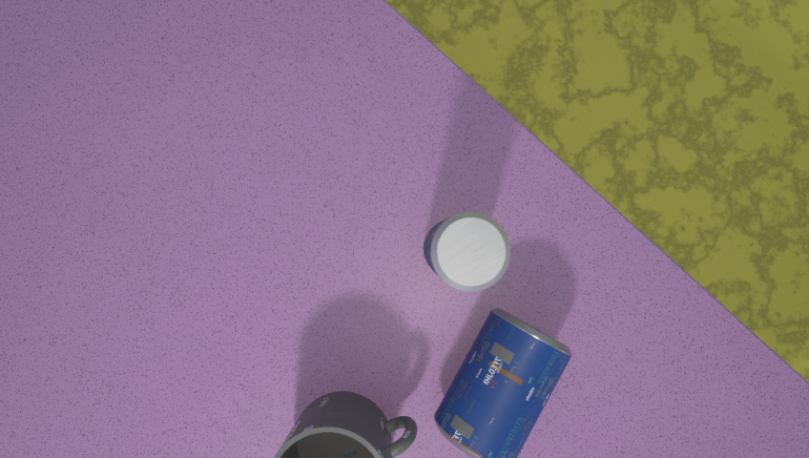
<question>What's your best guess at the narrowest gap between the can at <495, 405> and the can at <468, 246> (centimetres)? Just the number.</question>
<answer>3</answer>
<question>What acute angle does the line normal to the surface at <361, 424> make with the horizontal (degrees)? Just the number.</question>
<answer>1</answer>
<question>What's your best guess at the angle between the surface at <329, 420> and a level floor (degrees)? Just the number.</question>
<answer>89</answer>
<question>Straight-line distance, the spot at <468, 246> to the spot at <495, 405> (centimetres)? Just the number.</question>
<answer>14</answer>
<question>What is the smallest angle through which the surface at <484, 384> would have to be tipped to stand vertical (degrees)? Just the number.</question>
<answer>54</answer>
